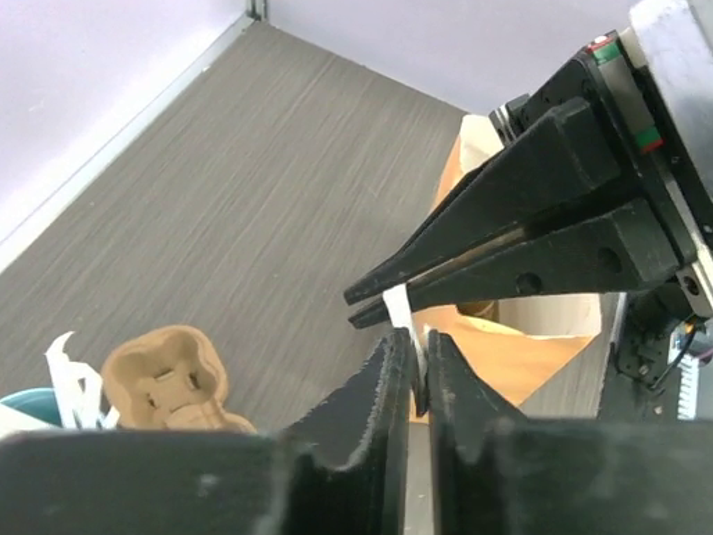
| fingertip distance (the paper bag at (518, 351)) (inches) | 12 |
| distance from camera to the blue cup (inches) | 17 |
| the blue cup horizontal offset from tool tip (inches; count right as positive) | -12 |
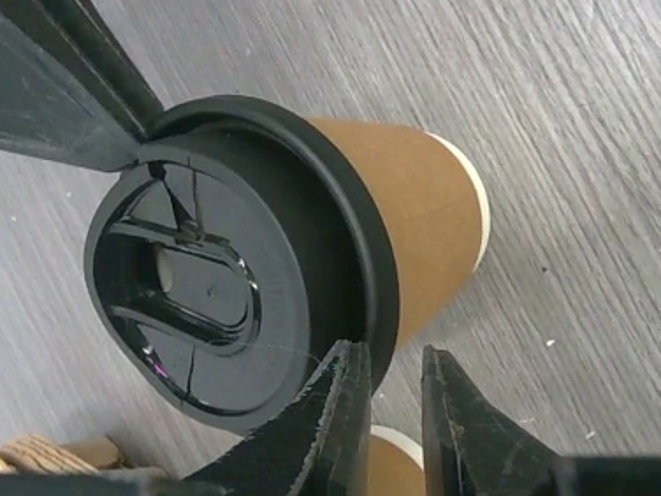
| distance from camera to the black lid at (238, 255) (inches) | 6 |
